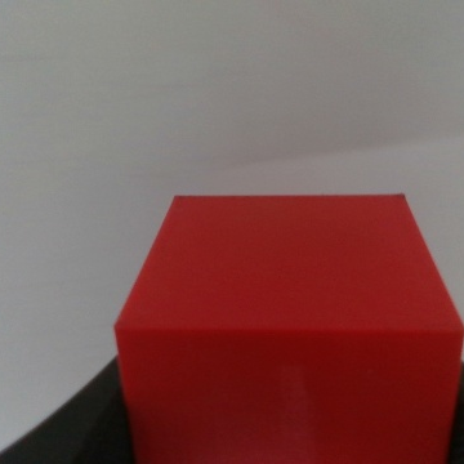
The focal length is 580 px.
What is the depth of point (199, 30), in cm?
17.2
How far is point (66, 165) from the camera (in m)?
0.18
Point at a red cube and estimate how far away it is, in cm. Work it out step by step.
Location: (289, 326)
Edges: (116, 329), (463, 329)
Size in the image = 463 - 116 = 347 px
Real size ≈ 5.4 cm
Distance = focal length · real size / size in the image = 580 · 5.4 / 347 = 9.0 cm
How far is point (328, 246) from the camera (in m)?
0.12
